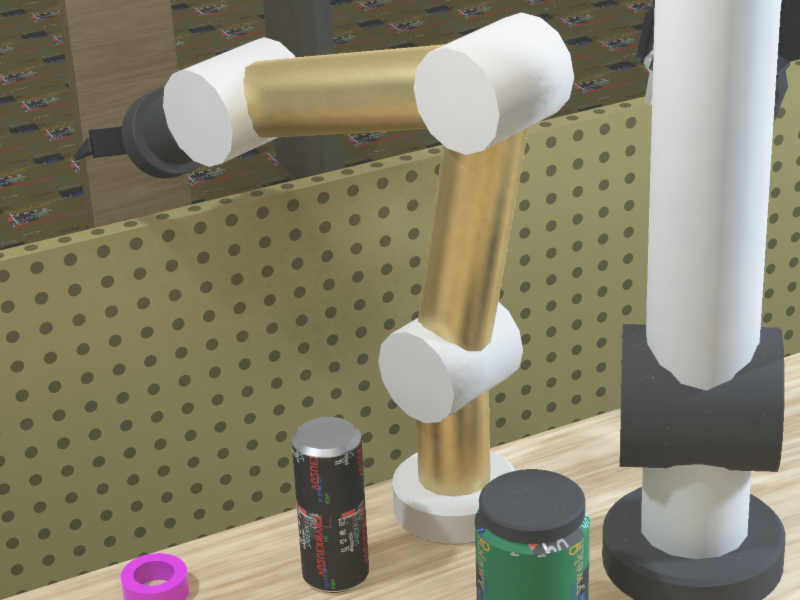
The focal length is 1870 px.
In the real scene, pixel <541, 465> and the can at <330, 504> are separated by 0.8 ft, point to point.
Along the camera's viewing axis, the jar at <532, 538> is 4.3 ft out.
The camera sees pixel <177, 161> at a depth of 5.1 ft.
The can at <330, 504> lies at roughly 4.6 ft from the camera.
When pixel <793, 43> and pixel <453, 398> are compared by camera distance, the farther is pixel <793, 43>.
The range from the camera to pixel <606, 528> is 4.8 ft.
